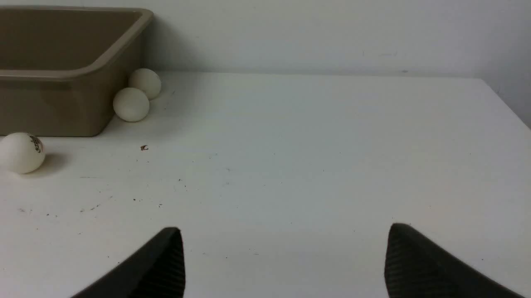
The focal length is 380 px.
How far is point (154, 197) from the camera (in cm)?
36.1
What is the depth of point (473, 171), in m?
0.401
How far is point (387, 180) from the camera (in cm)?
38.5
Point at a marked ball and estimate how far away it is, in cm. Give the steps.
Position in the image: (20, 152)
Endpoints: (23, 132), (23, 174)
Span in the image = 174 - 132 = 42 px
Actual span ~ 4.2 cm
Depth = focal length * actual span / span in the image = 380 * 4.2 / 42 = 38.0 cm
